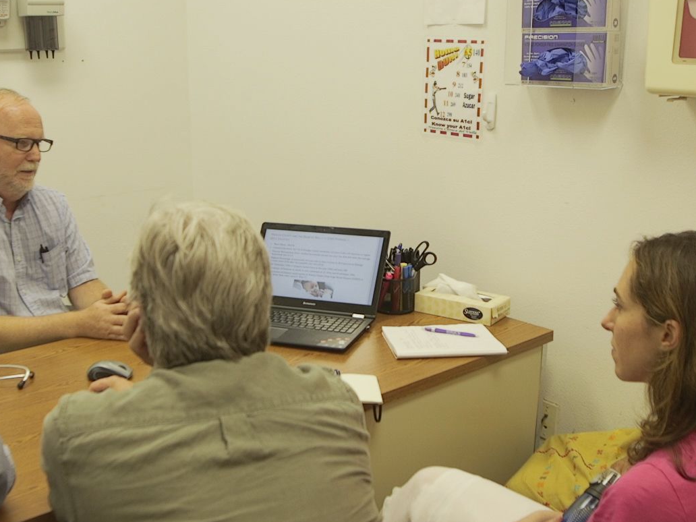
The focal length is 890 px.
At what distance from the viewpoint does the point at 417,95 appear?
9.10 feet

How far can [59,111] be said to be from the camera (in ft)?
10.5

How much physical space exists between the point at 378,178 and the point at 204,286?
5.67ft

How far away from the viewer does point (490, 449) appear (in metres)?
2.40

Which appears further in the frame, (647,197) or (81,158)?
(81,158)

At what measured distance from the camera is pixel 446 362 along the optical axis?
2194 mm

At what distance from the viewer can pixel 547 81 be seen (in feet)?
7.57

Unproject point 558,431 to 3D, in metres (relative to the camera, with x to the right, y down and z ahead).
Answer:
(0.61, 0.50, 2.61)

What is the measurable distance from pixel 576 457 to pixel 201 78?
2.12 meters

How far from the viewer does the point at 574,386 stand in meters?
2.55

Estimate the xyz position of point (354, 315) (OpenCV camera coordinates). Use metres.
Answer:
(0.02, 0.15, 2.43)

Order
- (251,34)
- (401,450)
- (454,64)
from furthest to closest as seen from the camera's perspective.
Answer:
(251,34) → (454,64) → (401,450)

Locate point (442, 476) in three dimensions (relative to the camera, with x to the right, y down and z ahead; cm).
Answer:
(20, 47, 192)

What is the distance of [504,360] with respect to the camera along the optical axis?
7.63 ft

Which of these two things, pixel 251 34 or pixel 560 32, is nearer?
pixel 560 32

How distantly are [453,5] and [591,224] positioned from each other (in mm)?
759

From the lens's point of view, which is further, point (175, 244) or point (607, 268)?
point (607, 268)

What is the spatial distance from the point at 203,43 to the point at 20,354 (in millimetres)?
1765

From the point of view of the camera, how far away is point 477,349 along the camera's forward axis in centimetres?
225

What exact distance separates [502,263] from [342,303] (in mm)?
521

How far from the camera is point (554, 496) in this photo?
7.18 ft

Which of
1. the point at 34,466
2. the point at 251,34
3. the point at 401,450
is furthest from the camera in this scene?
the point at 251,34

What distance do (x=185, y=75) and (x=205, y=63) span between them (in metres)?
0.12
